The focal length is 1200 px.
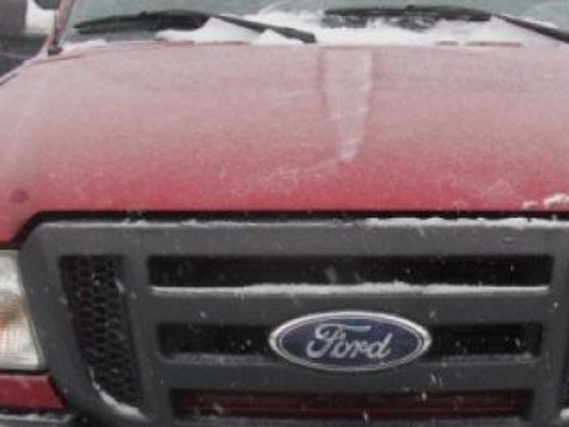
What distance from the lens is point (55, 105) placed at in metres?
2.46

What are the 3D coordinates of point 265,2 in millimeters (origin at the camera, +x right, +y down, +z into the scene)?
(-52, -574, 3269)

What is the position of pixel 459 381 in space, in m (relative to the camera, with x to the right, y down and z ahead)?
(0.29, 0.28, 1.95)

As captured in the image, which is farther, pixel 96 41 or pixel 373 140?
pixel 96 41

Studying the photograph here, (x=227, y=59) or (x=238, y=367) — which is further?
(x=227, y=59)

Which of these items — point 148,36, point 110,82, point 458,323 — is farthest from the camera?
point 148,36

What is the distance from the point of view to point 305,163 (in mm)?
2043

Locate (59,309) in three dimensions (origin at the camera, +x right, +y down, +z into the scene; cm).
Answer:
(-38, 16, 203)

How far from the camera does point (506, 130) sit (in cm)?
220

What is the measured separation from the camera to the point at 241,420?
2.01 m

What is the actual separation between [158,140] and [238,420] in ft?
1.73

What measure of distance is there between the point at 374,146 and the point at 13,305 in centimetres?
69

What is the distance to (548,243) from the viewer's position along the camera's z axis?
6.35 ft

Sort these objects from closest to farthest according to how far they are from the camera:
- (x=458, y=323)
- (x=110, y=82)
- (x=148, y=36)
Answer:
(x=458, y=323)
(x=110, y=82)
(x=148, y=36)

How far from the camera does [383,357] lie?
6.34ft

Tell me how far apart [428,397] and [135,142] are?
0.69 m

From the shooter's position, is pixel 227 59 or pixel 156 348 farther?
pixel 227 59

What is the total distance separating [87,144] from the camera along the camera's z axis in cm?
219

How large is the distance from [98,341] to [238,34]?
3.90ft

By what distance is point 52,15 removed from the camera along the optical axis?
3797 mm

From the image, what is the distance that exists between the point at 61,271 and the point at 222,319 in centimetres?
30

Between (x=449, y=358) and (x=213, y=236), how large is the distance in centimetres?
43

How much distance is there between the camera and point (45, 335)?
205 centimetres
